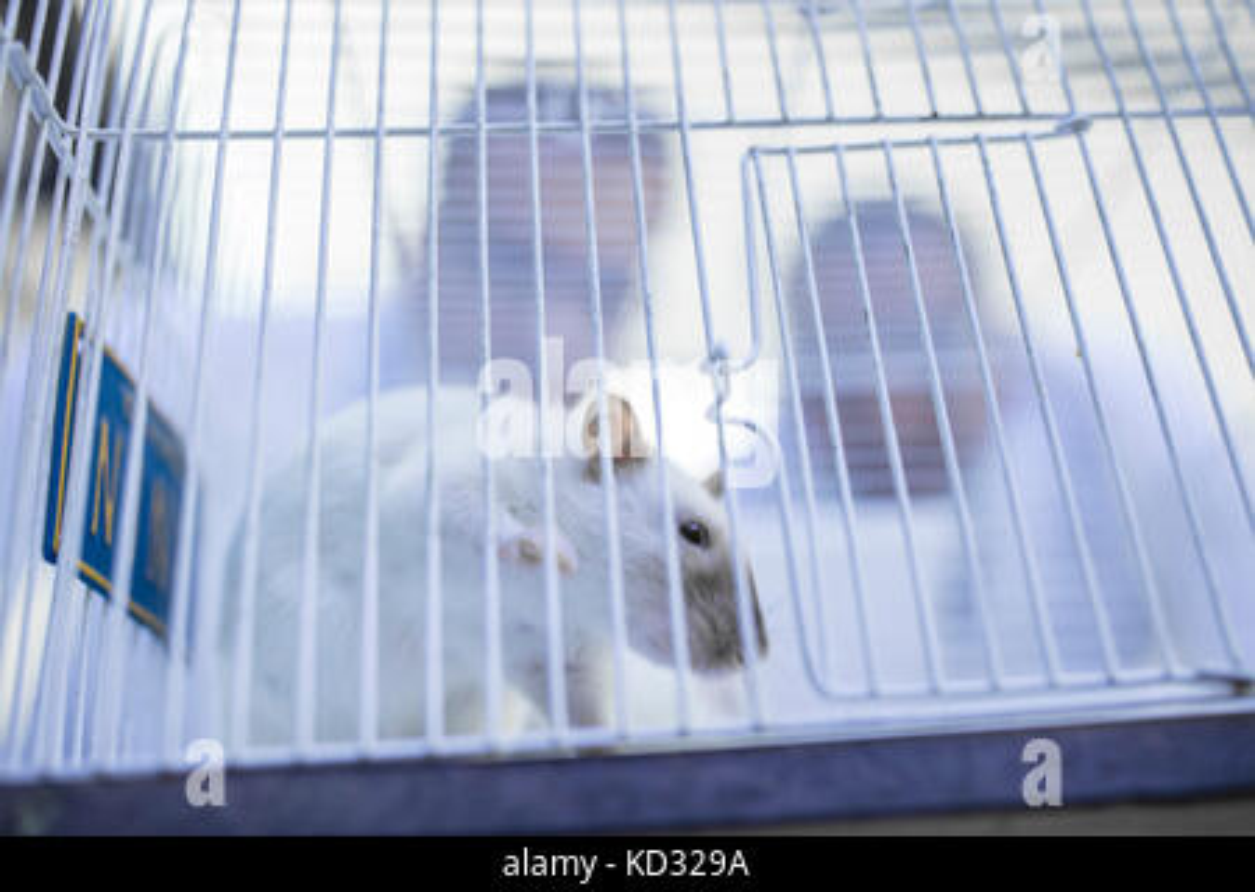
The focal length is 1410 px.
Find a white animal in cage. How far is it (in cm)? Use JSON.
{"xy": [472, 572], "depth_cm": 45.5}
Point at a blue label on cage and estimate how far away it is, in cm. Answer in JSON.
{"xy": [112, 480], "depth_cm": 40.9}
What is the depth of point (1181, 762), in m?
0.331
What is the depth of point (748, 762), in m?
0.327
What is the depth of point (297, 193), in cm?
53.9
